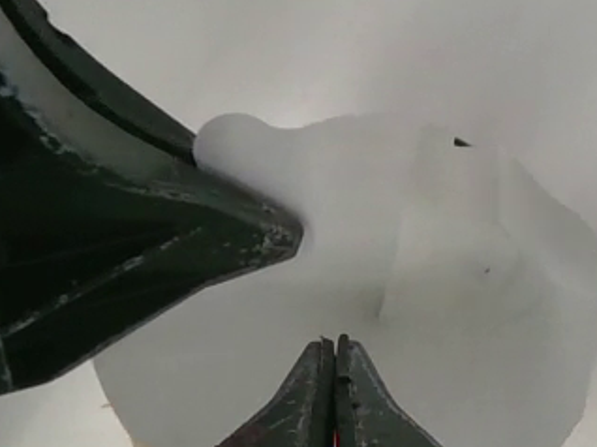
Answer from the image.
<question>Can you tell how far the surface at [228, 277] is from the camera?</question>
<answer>0.188 m</answer>
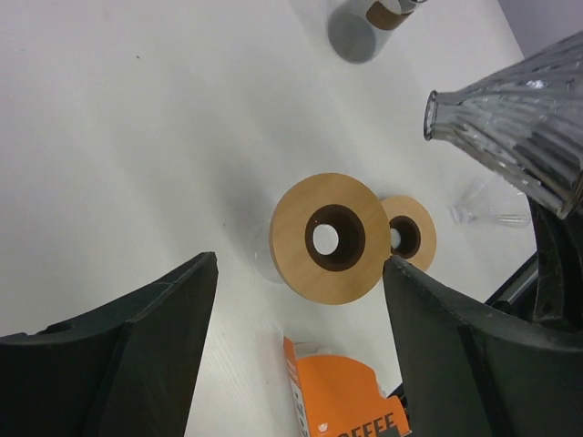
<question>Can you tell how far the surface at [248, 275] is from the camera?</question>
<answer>0.435 m</answer>
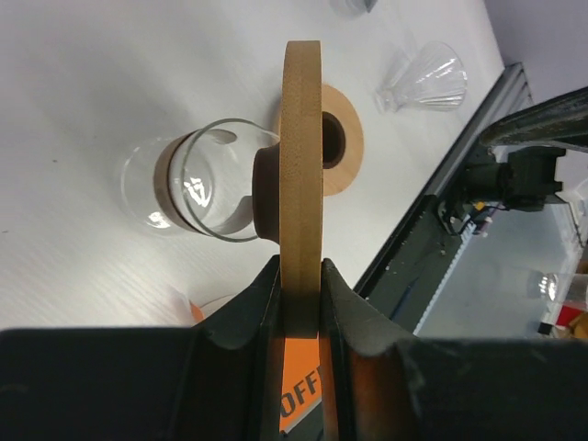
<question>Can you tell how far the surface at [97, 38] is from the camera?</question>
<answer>0.275 m</answer>
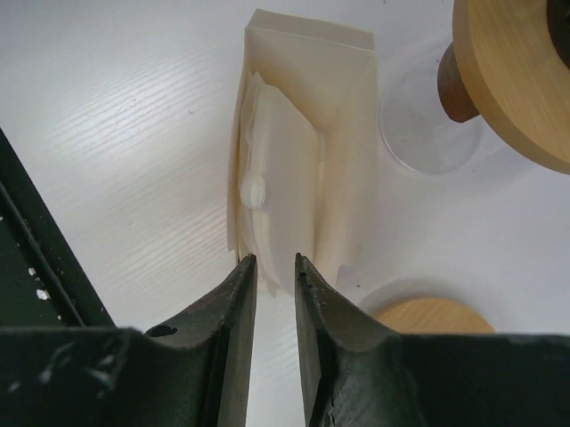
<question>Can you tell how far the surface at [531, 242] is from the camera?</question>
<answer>0.276 m</answer>
